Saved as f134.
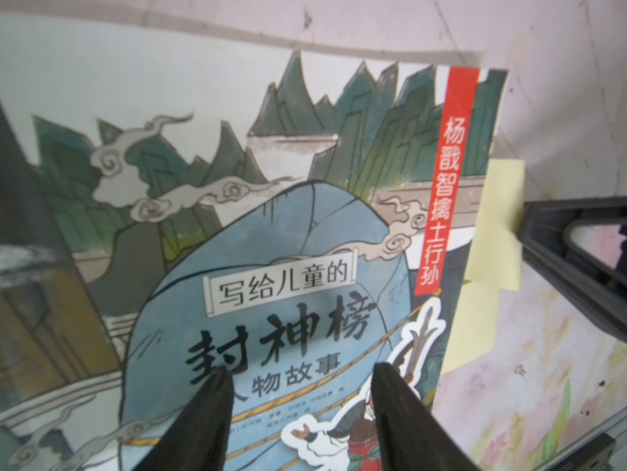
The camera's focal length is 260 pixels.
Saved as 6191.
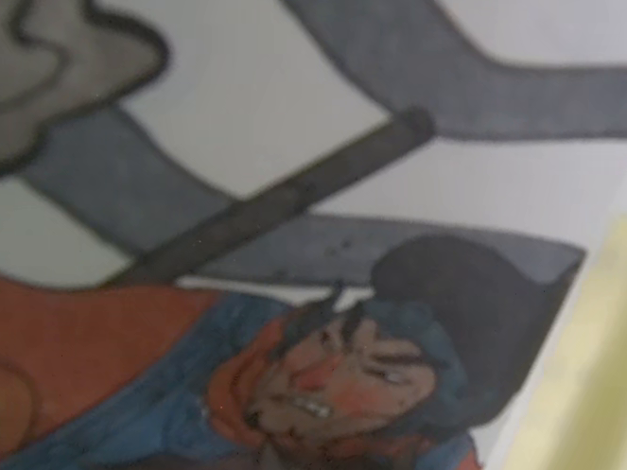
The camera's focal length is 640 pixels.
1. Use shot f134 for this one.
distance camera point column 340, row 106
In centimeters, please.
8.2 cm
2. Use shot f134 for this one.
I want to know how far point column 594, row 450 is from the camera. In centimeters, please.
30.2 cm
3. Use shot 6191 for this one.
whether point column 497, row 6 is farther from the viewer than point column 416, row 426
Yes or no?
No
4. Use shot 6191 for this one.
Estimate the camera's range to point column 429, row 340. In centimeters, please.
8.4 cm
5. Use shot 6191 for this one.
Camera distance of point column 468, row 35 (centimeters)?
6.9 cm
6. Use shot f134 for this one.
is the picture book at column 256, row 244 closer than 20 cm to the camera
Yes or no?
Yes
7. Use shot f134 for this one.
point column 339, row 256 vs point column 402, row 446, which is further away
Point column 339, row 256
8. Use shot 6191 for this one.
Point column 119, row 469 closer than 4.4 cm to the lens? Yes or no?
No
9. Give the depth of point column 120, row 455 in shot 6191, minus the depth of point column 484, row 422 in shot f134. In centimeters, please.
-11.3 cm
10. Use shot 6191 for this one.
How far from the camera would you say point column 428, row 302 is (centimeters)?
8.1 cm
